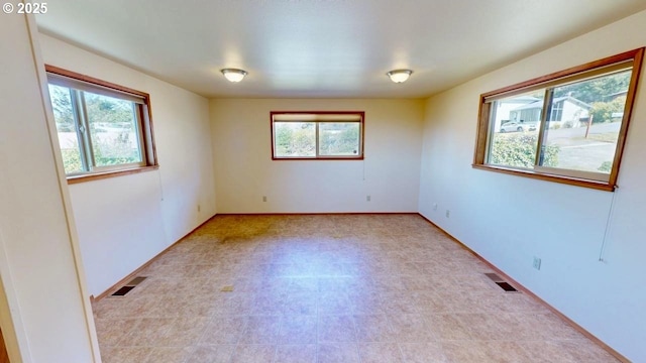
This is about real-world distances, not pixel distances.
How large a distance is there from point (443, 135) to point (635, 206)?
8.58 feet

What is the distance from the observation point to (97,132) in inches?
94.4

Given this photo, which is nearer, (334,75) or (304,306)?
(304,306)

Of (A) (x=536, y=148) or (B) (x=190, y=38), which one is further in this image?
(A) (x=536, y=148)

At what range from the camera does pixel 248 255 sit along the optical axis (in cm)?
315

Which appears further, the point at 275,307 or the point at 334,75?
the point at 334,75

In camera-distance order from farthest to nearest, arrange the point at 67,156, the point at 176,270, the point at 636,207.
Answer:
the point at 176,270 > the point at 67,156 > the point at 636,207

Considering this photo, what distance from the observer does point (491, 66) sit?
2.64m

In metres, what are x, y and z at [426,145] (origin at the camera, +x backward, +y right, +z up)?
(-4.60, 1.98, 0.69)

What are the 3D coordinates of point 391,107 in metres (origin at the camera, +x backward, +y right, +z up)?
(-4.63, 1.31, 1.43)

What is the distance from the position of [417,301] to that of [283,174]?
3309 mm

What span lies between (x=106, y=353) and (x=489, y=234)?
376cm

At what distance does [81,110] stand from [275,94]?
2503mm

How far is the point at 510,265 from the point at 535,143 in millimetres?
1292

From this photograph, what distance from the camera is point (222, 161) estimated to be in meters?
4.73

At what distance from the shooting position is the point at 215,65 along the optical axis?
2.55 metres

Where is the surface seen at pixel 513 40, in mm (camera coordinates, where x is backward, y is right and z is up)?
(-1976, 1564, 1158)

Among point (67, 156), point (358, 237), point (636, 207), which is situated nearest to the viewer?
point (636, 207)

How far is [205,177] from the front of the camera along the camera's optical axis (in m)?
4.43

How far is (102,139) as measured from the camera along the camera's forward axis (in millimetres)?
2471

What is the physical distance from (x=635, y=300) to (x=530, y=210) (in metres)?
0.92

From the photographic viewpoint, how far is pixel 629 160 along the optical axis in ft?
5.26

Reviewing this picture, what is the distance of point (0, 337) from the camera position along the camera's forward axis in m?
0.69
